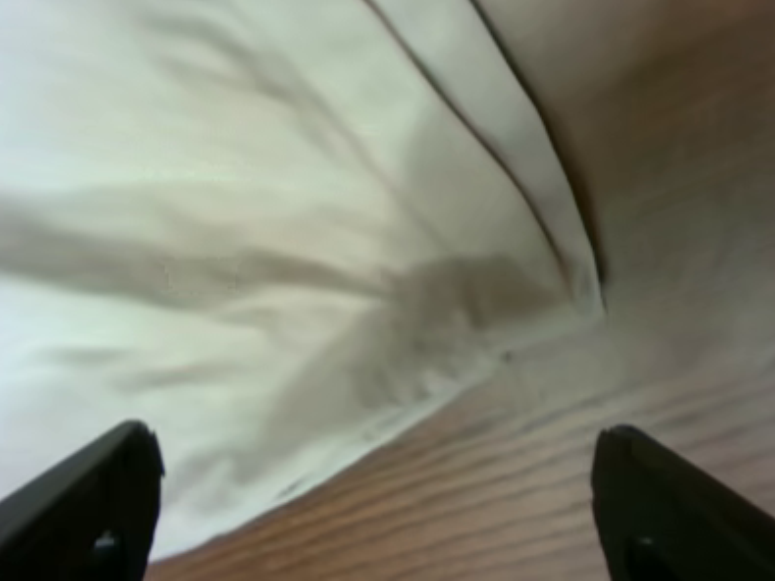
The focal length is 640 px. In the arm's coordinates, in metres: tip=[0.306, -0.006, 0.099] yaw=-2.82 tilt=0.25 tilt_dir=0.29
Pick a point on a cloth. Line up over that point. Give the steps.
Cloth: at (159, 187)
Going straight down, the gripper lands at: (467, 202)
Gap right in the image ~ -0.104 m
Gap up in the image ~ -0.006 m (measured in the arm's xy plane; from this camera angle, the point appears above the landing spot)
Image right, in the arm's axes = (cos(yaw), sin(yaw)) = (cos(-2.82), sin(-2.82)) = (-0.949, -0.316)
Image up, in the arm's axes = (-sin(yaw), cos(yaw)) = (0.316, -0.949)
Move = gap right * image right + gap up * image up = -0.104 * (-0.949, -0.316) + (-0.006) * (0.316, -0.949) = (0.097, 0.039) m
Goal = tip + move = (0.306, -0.006) + (0.097, 0.039) = (0.403, 0.033) m
Length of the move = sqrt(0.097**2 + 0.039**2) = 0.105 m
Lined up already (within 0.02 m)? 0.105 >= 0.02, so no
